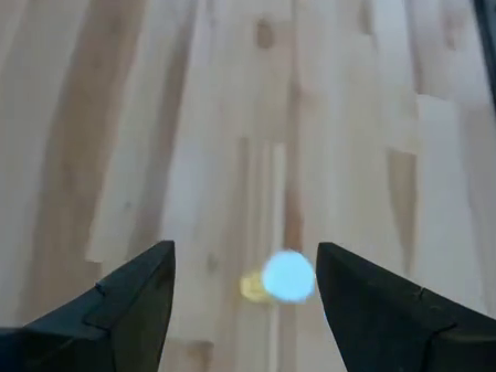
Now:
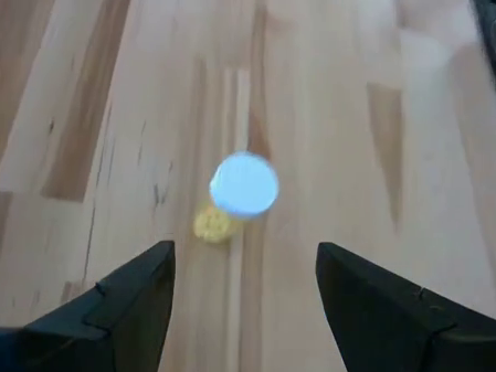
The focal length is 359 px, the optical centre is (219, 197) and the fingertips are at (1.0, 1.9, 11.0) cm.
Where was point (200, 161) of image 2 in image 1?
[244, 234]
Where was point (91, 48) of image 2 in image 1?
[154, 135]
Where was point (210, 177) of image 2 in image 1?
[253, 246]
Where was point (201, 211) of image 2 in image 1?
[246, 275]
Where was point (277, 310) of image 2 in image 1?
[308, 358]
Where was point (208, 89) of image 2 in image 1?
[250, 168]
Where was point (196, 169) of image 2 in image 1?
[241, 240]
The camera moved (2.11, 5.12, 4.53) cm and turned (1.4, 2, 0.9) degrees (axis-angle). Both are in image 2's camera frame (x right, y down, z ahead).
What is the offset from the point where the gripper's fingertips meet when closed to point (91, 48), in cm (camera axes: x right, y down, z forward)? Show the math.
In image 1: (154, 135)
Lens distortion: small
Without the rotation = (154, 135) rotated by (-1.4, -2, -0.9) degrees = (140, 145)
Parallax in y = 145 - 48 = 97 px
Pixels from centre = 145 - 197 = -52 px
Depth = (focal length × move down - pixels from centre × move ahead) / parallax = (359 × 5.12 - (-52) × 4.53) / 97 = (1838.08 - (-235.56)) / 97 = 2073.64 / 97 = 21.4 cm
Right of the camera = (x - centre x) × depth / focal length = (91 - 219) × 21.4 / 359 = -7.6 cm
Down from the camera = (y - centre y) × depth / focal length = (48 - 197) × 21.4 / 359 = -8.9 cm
Offset = (right, down, depth) - fingertips = (-7.6, -8.9, 21.4) - (1.0, 1.9, 11.0) = (-8.6, -10.8, 10.4) cm
If I closed now, would that point be between the fingertips? no
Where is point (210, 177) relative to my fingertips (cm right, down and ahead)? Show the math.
In image 1: (253, 246)
Lens distortion: small
Without the rotation = (253, 246) rotated by (-1.4, -2, -0.9) degrees = (241, 254)
Parallax in y = 254 - 177 = 77 px
Pixels from centre = 254 - 197 = 57 px
Depth = (focal length × move down - pixels from centre × move ahead) / parallax = (359 × 5.12 - 57 × 4.53) / 77 = (1838.08 - 258.21) / 77 = 1579.87 / 77 = 20.5 cm
Right of the camera = (x - centre x) × depth / focal length = (210 - 219) × 20.5 / 359 = -0.5 cm
Down from the camera = (y - centre y) × depth / focal length = (177 - 197) × 20.5 / 359 = -1.1 cm
Offset = (right, down, depth) - fingertips = (-0.5, -1.1, 20.5) - (1.0, 1.9, 11.0) = (-1.5, -3.0, 9.5) cm
If I closed now, would that point be between the fingertips? no
